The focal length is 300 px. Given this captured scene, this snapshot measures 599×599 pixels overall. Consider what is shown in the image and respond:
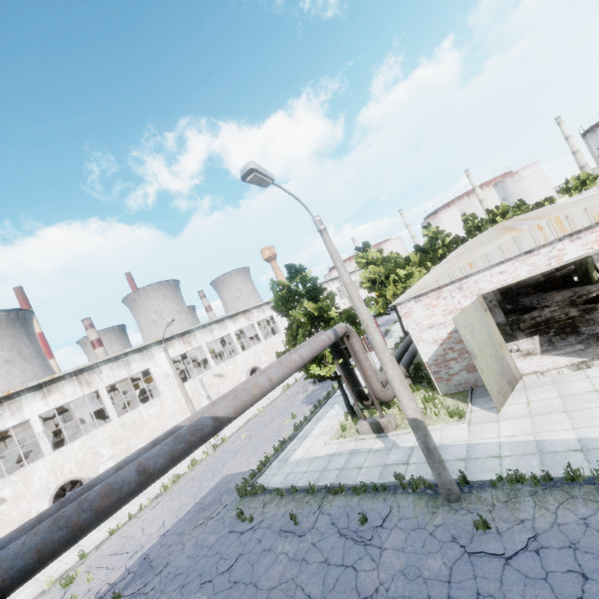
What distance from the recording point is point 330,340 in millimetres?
12516

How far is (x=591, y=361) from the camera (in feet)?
37.6

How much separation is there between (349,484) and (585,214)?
42.0 feet

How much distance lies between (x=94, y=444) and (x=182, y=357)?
23876mm

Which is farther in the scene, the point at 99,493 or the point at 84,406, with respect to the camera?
the point at 84,406

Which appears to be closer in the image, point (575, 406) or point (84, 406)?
point (575, 406)

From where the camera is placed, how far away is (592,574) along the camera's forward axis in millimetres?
5484

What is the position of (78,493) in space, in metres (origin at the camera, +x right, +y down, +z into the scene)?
(-4.28, 3.75, 5.79)

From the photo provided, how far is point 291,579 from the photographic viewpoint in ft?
27.5

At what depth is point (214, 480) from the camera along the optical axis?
17.4m

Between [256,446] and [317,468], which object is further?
[256,446]

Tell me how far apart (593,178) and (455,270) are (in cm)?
7965

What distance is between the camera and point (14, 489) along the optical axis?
17422 millimetres

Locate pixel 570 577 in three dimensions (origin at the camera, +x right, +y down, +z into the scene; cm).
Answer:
(506, 519, 560)

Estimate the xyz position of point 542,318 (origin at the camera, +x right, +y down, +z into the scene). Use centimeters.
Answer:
(1443, 114, 1780)

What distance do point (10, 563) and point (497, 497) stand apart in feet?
33.1

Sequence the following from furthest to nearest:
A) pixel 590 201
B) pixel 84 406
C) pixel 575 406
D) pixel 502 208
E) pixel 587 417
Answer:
pixel 502 208
pixel 84 406
pixel 590 201
pixel 575 406
pixel 587 417

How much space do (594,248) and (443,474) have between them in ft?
31.8

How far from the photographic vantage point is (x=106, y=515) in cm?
514

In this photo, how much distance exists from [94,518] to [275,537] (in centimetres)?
752

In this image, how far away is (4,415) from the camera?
18250mm

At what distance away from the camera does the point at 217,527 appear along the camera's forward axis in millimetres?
12609

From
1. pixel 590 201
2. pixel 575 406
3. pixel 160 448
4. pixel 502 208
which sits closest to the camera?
pixel 160 448
